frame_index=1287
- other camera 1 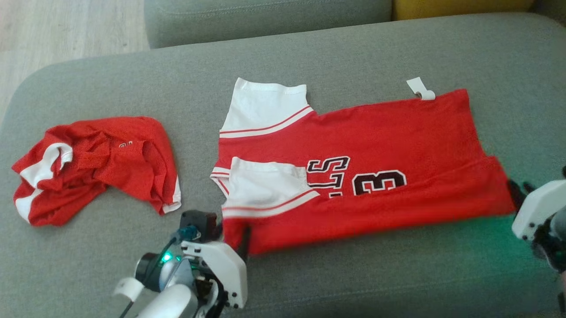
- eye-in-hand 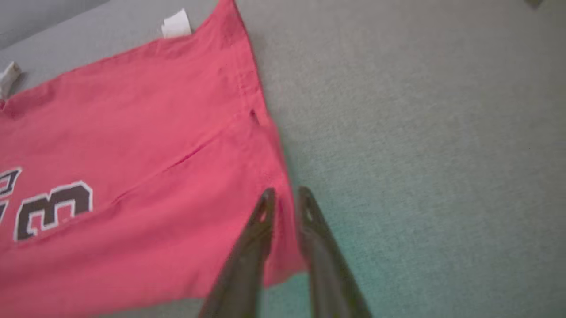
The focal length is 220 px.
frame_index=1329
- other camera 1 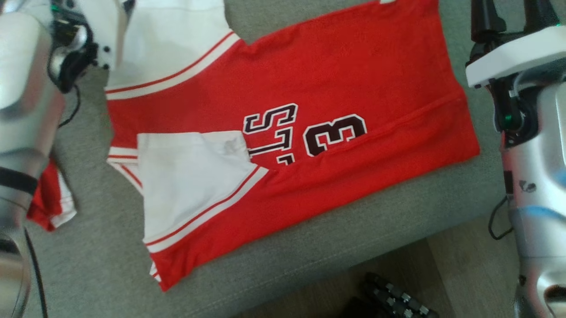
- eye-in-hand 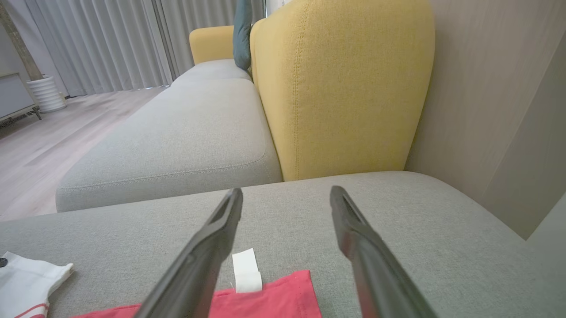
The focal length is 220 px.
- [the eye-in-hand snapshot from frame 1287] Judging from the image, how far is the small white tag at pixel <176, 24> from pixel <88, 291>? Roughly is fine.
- ~252 millimeters
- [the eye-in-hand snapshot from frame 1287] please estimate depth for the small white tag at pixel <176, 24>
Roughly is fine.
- ~224 millimeters
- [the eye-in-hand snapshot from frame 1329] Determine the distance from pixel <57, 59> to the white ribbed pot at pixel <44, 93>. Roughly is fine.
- ~862 millimeters
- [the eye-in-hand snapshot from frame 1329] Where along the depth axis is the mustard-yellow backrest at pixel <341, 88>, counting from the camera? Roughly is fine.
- ~406 millimeters
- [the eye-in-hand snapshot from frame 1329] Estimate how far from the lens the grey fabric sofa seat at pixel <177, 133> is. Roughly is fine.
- ~624 millimeters
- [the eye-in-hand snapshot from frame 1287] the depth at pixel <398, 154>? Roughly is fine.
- ~156 millimeters
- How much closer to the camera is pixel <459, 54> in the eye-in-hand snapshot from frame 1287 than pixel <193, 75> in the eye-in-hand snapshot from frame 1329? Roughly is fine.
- 1410 millimeters
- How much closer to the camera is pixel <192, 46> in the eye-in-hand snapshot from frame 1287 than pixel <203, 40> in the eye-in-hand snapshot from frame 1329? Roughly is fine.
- 2174 millimeters
